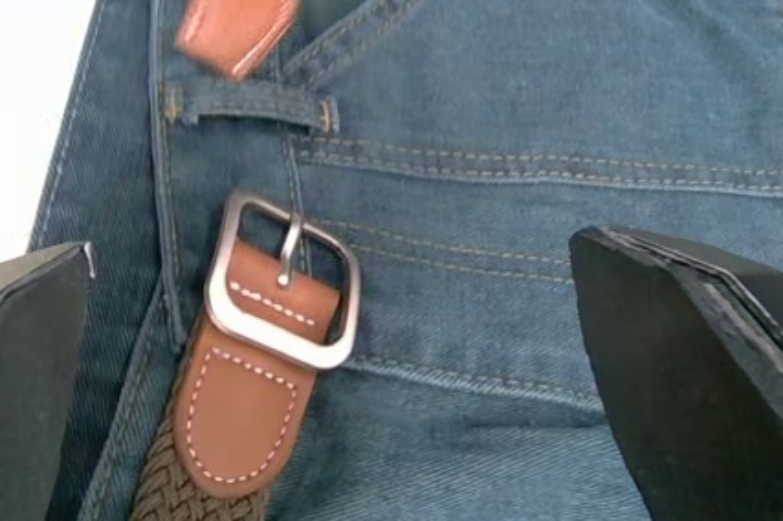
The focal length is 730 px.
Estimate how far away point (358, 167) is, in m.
0.227
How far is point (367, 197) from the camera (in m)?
0.224
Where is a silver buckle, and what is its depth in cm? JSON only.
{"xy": [323, 356], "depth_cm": 18.0}
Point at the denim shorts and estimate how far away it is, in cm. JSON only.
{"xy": [534, 54], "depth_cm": 25.9}
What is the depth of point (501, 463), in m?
0.190
